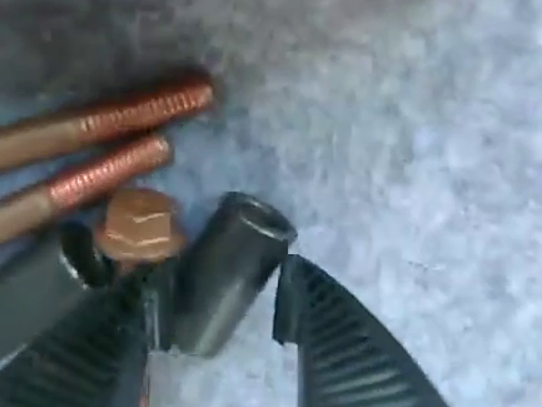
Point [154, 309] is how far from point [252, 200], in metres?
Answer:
about 0.033 metres
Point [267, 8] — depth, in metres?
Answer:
about 0.114 metres
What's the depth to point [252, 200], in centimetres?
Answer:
about 12.8 centimetres
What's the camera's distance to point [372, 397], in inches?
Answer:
about 3.5 inches
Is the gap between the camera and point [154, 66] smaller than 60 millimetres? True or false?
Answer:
false
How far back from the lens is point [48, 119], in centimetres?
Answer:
about 11.5 centimetres
